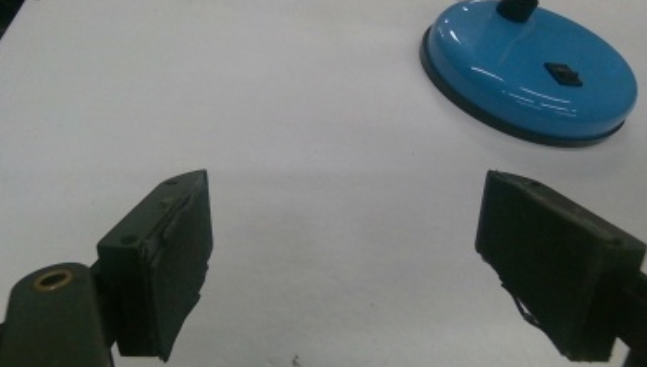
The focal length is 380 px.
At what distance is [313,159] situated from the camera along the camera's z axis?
7.52 inches

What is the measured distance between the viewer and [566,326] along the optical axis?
7.3 centimetres

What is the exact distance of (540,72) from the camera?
23.8cm

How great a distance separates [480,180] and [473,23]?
0.416ft

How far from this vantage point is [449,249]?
171 mm

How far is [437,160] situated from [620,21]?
314mm

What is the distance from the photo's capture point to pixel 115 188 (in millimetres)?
159

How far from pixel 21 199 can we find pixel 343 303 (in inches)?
5.40

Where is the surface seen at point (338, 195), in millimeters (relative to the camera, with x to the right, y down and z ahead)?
(7, 6, 179)

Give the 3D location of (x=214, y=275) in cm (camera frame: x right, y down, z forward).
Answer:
(-4.2, 3.5, 14.3)

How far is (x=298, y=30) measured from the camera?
26.7cm

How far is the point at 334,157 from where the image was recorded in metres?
0.195

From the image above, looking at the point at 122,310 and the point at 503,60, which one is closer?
the point at 122,310

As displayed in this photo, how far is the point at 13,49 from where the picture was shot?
203 millimetres

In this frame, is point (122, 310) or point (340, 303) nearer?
point (122, 310)

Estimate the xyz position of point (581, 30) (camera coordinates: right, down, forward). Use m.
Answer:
(0.189, -0.112, 0.285)

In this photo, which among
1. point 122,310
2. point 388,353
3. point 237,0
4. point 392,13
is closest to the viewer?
point 122,310

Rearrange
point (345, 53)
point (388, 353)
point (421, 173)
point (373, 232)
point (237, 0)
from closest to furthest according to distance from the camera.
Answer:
point (388, 353)
point (373, 232)
point (421, 173)
point (345, 53)
point (237, 0)

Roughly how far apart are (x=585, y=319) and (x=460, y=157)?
0.493 feet

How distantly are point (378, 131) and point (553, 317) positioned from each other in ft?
0.489

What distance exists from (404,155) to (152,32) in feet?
0.577

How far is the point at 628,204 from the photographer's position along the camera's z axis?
212 mm

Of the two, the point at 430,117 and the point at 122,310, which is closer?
the point at 122,310
